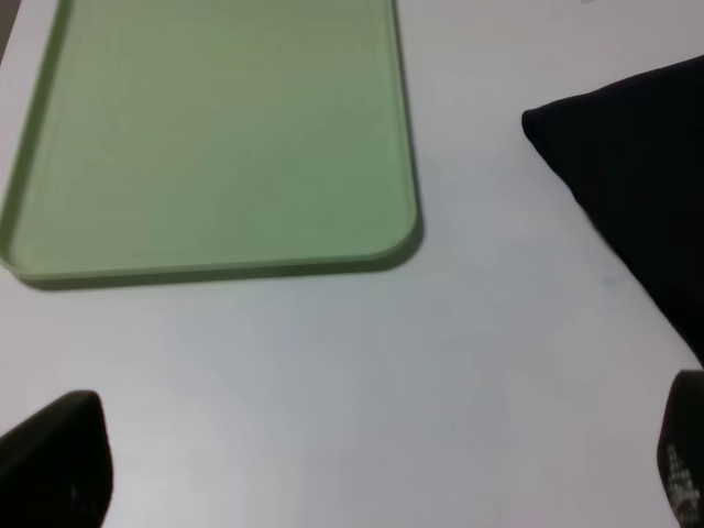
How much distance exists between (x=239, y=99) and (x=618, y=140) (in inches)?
10.28

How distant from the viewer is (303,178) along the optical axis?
0.446 metres

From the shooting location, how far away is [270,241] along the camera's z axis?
0.421 m

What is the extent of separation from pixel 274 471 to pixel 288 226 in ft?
0.501

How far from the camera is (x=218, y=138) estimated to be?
1.533 ft

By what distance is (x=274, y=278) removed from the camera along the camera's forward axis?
0.409 meters

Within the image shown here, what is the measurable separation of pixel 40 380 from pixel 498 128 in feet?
1.082

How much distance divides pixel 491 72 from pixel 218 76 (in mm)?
201

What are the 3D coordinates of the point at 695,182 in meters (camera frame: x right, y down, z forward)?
(0.211, -0.048, 0.413)

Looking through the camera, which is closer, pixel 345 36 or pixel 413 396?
pixel 413 396

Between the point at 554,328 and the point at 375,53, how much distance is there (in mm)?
250

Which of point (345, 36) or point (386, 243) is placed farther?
point (345, 36)

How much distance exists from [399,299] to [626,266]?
13.6 cm

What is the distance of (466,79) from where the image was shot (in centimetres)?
49.0

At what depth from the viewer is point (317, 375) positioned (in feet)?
1.230

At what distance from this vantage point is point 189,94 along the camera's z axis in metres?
0.490

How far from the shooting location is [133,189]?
0.446m

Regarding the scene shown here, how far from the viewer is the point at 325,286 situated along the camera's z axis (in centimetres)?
40.5

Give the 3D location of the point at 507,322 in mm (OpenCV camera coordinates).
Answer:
(91, 36, 387)

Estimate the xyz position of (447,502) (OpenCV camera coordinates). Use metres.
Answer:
(0.048, 0.121, 0.338)
